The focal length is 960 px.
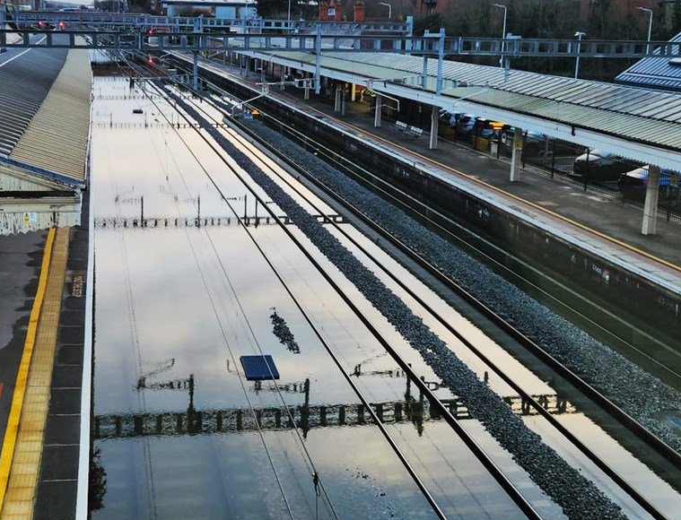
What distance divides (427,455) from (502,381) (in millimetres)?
3271

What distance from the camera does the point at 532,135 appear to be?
41.7m

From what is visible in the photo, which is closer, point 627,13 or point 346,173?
point 346,173

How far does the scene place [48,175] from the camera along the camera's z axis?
12.9m

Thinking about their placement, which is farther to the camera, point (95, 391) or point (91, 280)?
point (91, 280)

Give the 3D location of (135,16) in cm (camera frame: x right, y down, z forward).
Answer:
(-1590, -1886, 7398)

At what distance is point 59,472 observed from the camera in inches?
422

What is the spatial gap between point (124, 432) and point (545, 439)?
6.11m

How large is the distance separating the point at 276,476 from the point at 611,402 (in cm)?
594

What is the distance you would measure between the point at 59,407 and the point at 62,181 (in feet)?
10.1

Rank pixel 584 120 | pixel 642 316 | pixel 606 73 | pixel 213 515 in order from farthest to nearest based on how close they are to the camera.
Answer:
1. pixel 606 73
2. pixel 584 120
3. pixel 642 316
4. pixel 213 515

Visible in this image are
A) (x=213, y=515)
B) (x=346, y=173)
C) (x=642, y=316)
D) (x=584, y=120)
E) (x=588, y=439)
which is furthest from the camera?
(x=346, y=173)

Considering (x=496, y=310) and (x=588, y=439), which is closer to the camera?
(x=588, y=439)

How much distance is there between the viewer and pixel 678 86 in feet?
139

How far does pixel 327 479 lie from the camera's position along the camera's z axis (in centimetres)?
1255

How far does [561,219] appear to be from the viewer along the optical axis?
25893mm

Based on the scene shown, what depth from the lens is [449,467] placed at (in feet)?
42.9

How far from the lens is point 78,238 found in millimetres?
24246

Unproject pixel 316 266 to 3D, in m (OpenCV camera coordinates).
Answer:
(-0.61, 0.17, 23.91)

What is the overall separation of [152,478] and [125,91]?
202 feet

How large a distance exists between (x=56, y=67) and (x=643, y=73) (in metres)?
26.4

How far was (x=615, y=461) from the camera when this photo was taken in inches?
534

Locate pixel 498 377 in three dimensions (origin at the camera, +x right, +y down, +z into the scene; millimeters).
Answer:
(2661, 1983, 16471)
